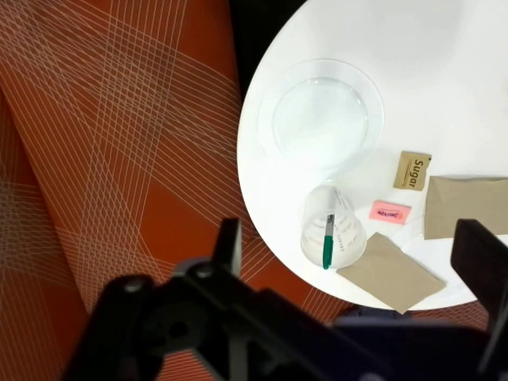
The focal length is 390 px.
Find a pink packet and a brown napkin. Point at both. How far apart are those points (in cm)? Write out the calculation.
Pink packet: at (389, 212), depth ≈ 65.1 cm
Brown napkin: at (386, 272), depth ≈ 69.9 cm
Difference across the image ≈ 11.0 cm
Depth difference = 69.9 − 65.1 = 4.8 cm
Straight-line distance = √(difference across the image² + depth difference²) = √(11.0² + 4.8²) = 12.0 cm
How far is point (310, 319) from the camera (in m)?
0.089
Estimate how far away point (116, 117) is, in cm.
86.6
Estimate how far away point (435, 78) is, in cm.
55.3
